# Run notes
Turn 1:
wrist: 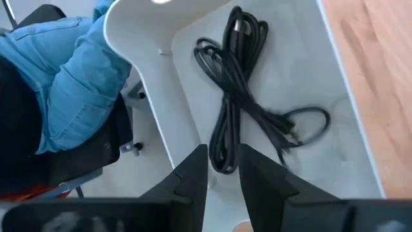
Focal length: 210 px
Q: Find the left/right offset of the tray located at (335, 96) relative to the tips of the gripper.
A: 97 millimeters right
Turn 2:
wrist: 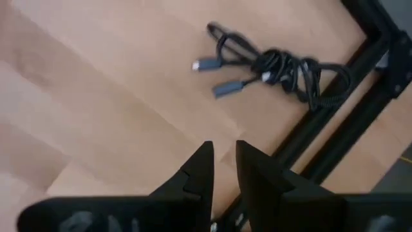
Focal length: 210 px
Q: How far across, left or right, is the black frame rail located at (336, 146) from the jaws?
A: 164 millimeters right
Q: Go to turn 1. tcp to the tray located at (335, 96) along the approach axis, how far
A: 72 millimeters
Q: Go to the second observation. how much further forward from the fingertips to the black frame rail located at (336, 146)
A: 148 millimeters
